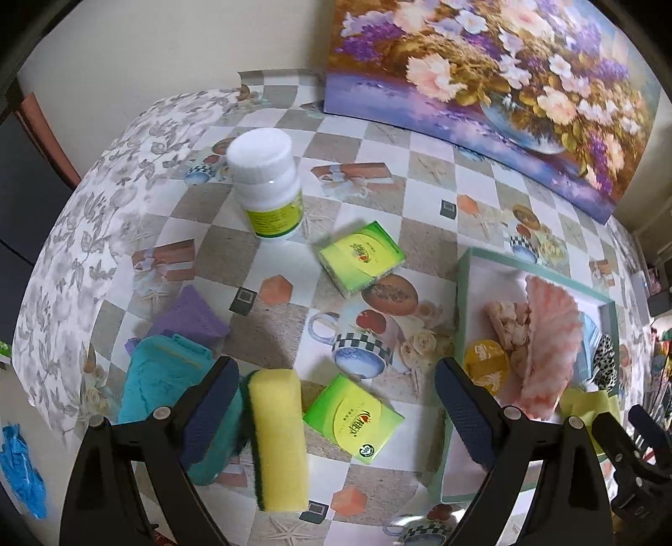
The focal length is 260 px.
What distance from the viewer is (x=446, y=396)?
98mm

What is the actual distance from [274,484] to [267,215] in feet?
0.640

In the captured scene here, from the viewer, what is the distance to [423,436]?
187 mm

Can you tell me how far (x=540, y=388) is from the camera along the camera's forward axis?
149 millimetres

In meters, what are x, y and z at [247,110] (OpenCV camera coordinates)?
(-0.150, -0.305, 0.346)

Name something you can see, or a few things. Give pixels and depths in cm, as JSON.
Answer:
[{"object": "white pill bottle", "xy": [267, 181], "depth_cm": 17.2}, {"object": "purple cloth", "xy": [191, 319], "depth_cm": 19.3}, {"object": "yellow sponge", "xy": [279, 441], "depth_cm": 12.6}, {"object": "teal cloth", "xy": [164, 378], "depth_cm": 11.6}]

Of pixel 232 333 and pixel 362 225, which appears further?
pixel 362 225

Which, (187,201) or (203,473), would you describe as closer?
(203,473)

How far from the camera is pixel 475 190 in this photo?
0.287 meters

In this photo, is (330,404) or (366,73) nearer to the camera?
(330,404)

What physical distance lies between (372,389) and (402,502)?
0.381ft

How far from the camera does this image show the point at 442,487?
5.73 inches

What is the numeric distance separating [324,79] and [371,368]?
0.434 meters

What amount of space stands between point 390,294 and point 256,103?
40.3 centimetres

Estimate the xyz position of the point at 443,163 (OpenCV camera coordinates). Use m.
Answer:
(0.149, -0.172, 0.302)

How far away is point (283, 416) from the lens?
0.130 m

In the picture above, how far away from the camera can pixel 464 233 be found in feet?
0.857

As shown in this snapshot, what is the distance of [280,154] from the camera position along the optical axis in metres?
0.160
